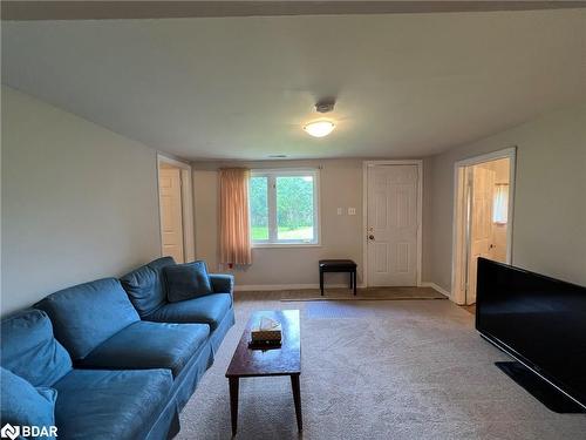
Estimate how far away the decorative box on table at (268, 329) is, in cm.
210.0
